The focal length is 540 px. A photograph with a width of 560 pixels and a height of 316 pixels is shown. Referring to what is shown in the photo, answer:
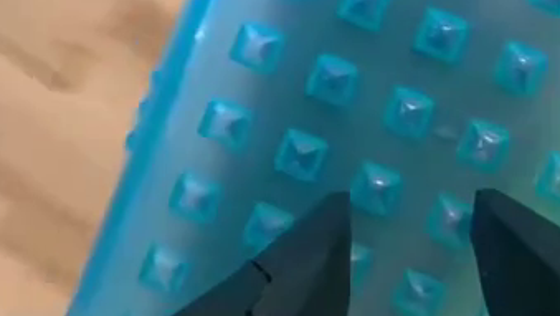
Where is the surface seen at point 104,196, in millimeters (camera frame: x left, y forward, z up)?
(53, 181, -12)

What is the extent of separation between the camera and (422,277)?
4.84 inches

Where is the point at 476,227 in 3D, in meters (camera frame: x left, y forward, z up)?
(-0.038, 0.101, -0.014)

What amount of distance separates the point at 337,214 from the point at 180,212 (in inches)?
2.16

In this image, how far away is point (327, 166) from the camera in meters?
0.125

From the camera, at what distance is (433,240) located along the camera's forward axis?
0.121 m

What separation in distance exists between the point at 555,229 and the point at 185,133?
0.084 metres

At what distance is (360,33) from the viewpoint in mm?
119

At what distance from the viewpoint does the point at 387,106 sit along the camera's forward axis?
119 mm

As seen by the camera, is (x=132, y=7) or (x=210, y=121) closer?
(x=210, y=121)

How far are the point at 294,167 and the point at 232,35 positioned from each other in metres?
0.034

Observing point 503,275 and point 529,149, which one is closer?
point 503,275

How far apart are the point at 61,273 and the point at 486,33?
0.151 metres

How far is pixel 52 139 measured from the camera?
18.2cm

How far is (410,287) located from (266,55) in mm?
63

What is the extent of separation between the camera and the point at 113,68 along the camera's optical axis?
174 mm

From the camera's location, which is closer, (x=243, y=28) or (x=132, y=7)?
(x=243, y=28)

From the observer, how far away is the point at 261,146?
12.8 cm

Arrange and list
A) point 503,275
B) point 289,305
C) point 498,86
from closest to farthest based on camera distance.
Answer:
point 289,305 < point 503,275 < point 498,86

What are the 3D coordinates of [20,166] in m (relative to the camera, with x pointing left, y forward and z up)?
(0.080, 0.186, -0.002)

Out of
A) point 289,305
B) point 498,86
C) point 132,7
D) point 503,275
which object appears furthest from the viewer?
point 132,7

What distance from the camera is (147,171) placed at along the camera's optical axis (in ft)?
0.444
